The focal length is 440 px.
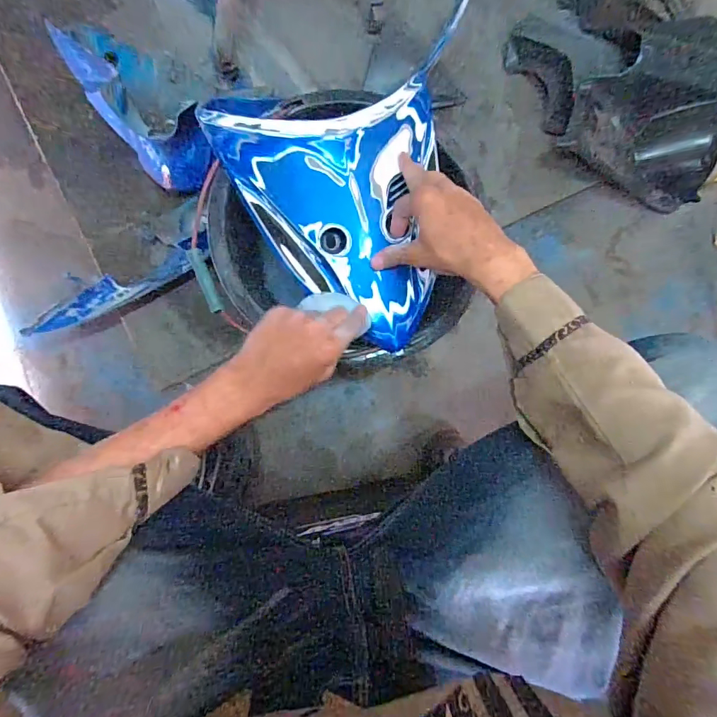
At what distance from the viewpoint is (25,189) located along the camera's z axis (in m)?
0.78

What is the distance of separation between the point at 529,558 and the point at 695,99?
838mm

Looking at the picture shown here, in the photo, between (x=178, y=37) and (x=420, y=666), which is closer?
(x=420, y=666)

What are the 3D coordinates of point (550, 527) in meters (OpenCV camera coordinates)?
(0.175, 0.152, 0.400)

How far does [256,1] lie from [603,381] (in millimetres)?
880

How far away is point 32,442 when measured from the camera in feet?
1.20

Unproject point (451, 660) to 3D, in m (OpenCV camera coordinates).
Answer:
(0.080, 0.251, 0.380)

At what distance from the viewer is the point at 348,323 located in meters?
0.44

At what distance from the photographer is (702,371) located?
0.37 metres

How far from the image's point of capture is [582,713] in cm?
35.4

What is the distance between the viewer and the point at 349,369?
76.4 cm

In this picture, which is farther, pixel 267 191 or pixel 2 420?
pixel 267 191

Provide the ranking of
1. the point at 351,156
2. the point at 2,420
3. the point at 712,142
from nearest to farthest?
the point at 2,420 < the point at 351,156 < the point at 712,142

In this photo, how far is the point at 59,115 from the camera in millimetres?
755

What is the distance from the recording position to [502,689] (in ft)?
0.91

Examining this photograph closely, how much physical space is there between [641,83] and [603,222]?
9.54 inches

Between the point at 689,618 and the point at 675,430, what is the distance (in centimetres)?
11.7

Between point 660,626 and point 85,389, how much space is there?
82.1 cm

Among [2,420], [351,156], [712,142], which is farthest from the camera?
[712,142]

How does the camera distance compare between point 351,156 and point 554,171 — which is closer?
point 351,156

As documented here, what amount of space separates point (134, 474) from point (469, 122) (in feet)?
2.65

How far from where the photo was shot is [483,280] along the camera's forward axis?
0.36m

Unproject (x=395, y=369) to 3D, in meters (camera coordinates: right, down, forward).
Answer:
(0.067, 0.017, 0.771)
